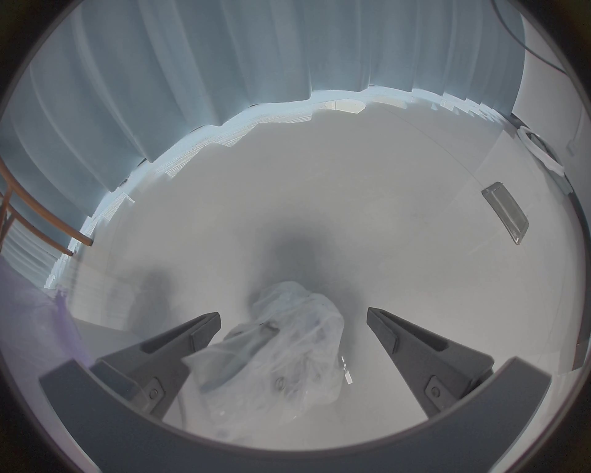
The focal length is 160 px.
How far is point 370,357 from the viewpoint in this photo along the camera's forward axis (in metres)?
0.118

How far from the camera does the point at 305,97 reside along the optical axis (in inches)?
13.51

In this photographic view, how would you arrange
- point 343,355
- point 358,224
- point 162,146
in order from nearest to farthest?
point 343,355 → point 358,224 → point 162,146

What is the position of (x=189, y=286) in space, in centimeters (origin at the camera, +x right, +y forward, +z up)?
(-14.0, 18.0, -6.7)

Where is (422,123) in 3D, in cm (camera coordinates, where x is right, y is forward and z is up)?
(32.8, 28.5, 29.0)

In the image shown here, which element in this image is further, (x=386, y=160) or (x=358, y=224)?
(x=386, y=160)

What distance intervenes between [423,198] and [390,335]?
21.1 cm

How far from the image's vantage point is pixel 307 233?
7.51 inches

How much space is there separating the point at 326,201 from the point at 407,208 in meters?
0.111

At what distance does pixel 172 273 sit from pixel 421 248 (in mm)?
334

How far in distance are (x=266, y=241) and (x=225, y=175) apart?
0.578 feet

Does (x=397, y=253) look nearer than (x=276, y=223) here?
Yes

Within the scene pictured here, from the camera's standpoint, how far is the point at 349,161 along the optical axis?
0.240m

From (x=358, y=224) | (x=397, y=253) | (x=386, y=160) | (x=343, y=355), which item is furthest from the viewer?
(x=386, y=160)

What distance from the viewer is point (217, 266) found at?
188 millimetres

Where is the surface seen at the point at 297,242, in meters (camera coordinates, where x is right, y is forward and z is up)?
(0.003, 0.187, -0.008)

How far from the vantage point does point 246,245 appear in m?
0.196

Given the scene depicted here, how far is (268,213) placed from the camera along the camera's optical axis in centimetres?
21.4

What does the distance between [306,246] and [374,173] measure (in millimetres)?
159

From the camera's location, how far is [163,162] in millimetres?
348

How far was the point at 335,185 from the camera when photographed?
220mm

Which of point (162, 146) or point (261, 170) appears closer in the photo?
point (261, 170)
